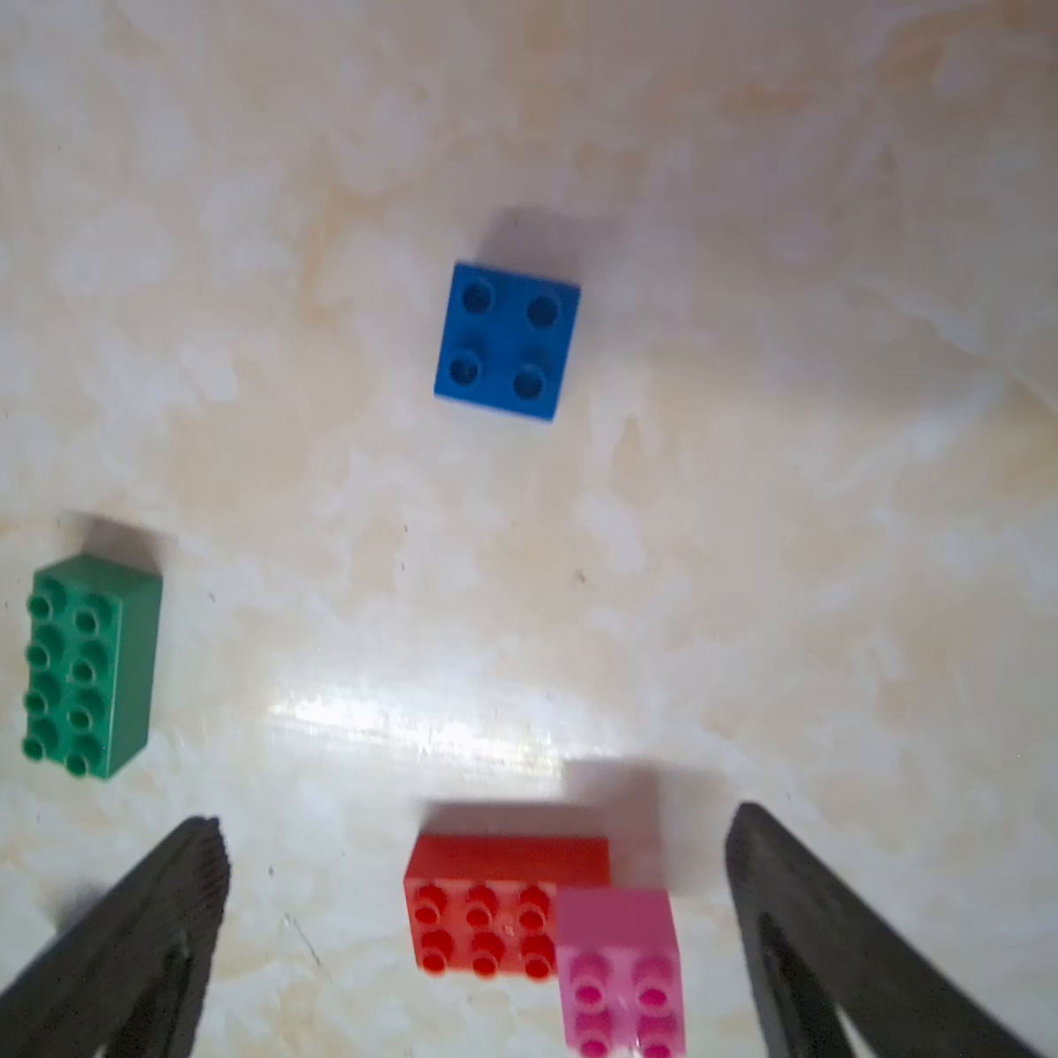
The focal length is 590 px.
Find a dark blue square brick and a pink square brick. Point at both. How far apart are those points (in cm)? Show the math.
Dark blue square brick: at (509, 314), depth ≈ 14.7 cm
Pink square brick: at (621, 972), depth ≈ 15.9 cm
Gap across the image ≈ 16.3 cm
Depth gap = 15.9 - 14.7 = 1.2 cm
Total distance = √(gap across the image² + depth gap²) = √(16.3² + 1.2²) = 16.3 cm
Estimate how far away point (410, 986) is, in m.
0.219
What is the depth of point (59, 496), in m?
0.202
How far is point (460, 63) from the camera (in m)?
0.154
